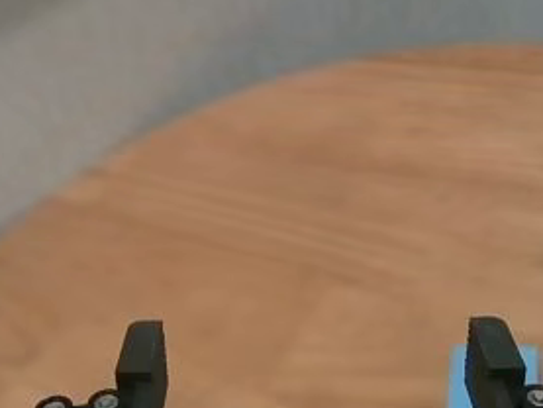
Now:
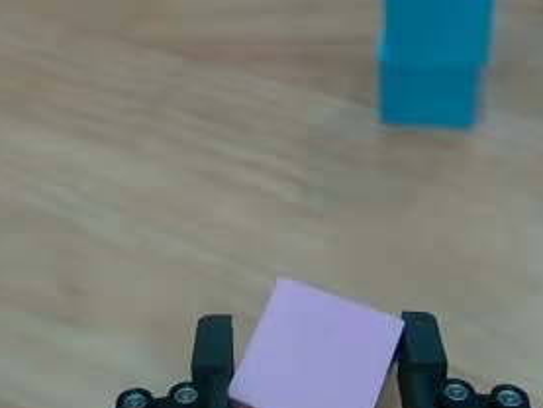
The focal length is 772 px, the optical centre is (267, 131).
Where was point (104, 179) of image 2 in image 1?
out of view
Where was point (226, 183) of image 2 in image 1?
out of view
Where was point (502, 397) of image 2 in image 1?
on the gripper
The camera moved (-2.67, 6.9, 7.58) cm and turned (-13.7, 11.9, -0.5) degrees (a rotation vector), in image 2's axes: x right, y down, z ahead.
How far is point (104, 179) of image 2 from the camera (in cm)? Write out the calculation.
Match in image 1: out of view, so can't triangulate
Depth by eye ≈ 25.5 cm
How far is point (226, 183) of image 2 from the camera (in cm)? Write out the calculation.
Match in image 1: out of view, so can't triangulate
Depth by eye ≈ 24.7 cm
